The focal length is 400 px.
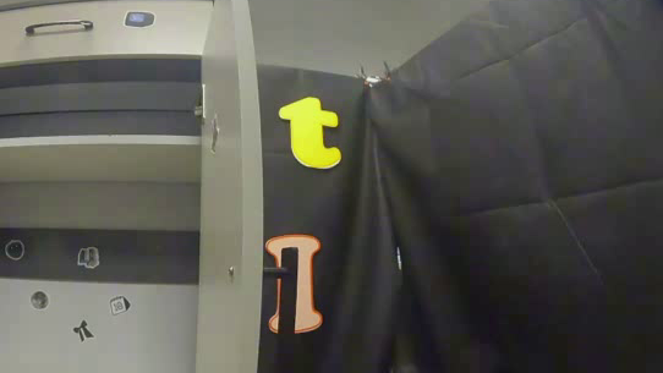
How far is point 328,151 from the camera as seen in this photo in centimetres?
119.0

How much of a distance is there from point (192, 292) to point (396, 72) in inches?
36.45

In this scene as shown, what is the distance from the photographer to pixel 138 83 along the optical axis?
62.0 centimetres

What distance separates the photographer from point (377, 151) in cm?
120.1

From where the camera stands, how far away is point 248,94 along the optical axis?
0.944 ft

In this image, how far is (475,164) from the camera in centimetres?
84.9

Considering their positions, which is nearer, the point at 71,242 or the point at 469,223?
the point at 71,242

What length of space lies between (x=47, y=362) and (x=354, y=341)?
777mm

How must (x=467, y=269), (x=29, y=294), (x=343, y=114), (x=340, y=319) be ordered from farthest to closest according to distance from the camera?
(x=343, y=114)
(x=340, y=319)
(x=467, y=269)
(x=29, y=294)

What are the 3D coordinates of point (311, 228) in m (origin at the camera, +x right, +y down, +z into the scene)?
(-0.055, 0.128, 1.084)

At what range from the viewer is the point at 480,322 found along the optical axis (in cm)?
78.0

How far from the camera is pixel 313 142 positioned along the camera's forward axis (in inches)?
46.68

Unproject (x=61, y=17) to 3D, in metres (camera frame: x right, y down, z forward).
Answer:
(-0.391, -0.347, 0.488)

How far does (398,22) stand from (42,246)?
61.78 inches

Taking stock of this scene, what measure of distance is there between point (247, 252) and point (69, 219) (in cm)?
59.5

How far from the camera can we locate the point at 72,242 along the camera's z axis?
2.083 feet

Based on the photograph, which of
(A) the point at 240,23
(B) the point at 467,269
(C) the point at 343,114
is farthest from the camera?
(C) the point at 343,114

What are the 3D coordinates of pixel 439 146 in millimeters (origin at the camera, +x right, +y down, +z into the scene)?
(279, -119, 965)

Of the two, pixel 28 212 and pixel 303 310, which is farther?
pixel 303 310

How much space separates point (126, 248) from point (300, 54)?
98.2 cm

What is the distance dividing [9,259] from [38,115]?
364 mm

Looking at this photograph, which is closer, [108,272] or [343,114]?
[108,272]

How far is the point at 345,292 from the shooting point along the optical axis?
1.050 meters
